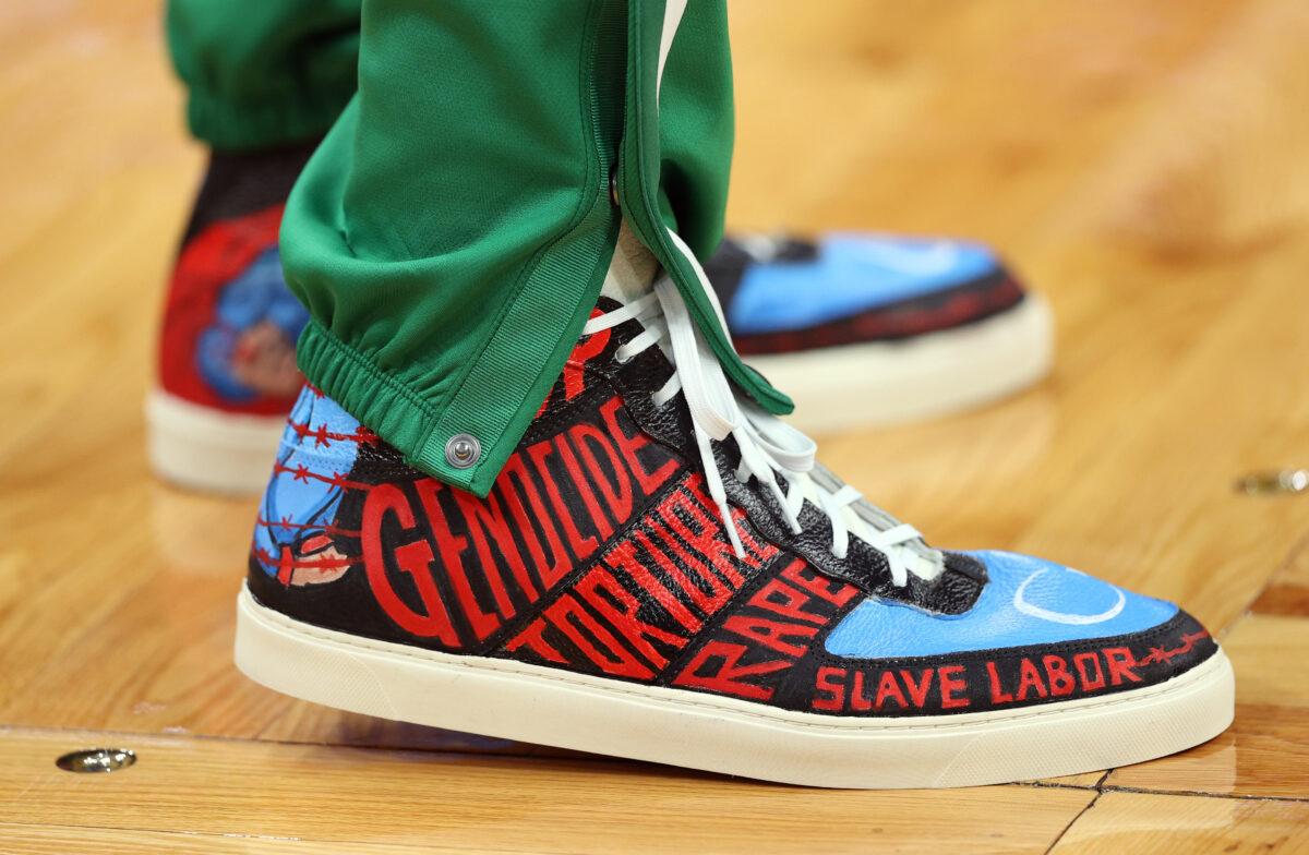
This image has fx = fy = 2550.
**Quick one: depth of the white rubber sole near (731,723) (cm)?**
Depth: 87.4 centimeters.

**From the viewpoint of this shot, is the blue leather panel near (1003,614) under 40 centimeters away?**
No

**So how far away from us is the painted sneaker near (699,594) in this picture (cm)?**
Looks like 87.8 centimeters.

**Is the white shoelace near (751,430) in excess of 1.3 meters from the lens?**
No

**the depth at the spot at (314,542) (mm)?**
Close to 889 millimeters.

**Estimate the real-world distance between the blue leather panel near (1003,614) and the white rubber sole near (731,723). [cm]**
I'd say 10.3 centimeters.

